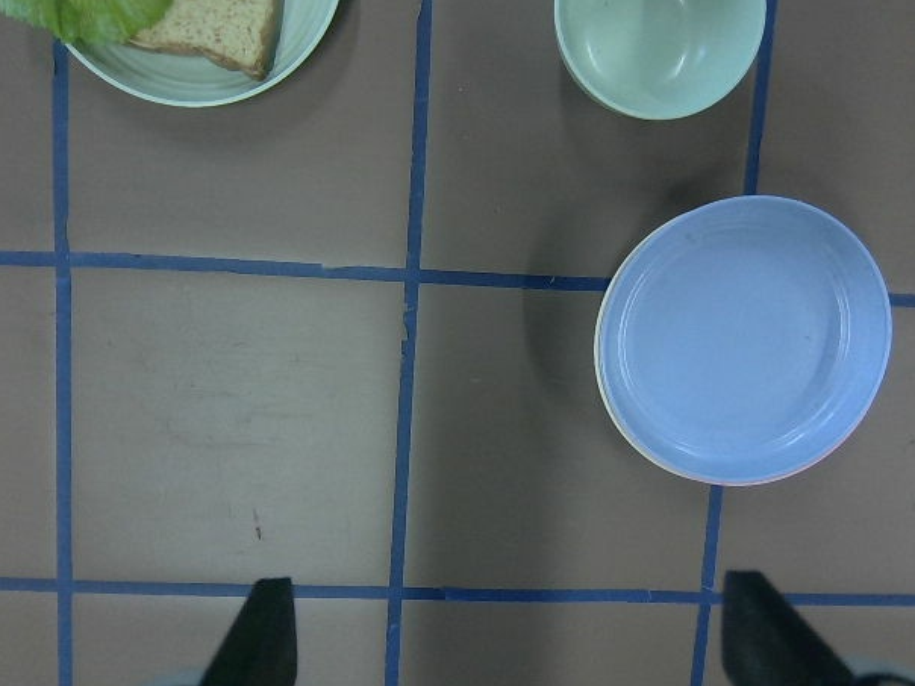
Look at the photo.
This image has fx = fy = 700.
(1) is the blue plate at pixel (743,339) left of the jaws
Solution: no
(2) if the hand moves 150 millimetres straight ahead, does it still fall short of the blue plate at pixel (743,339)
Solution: yes
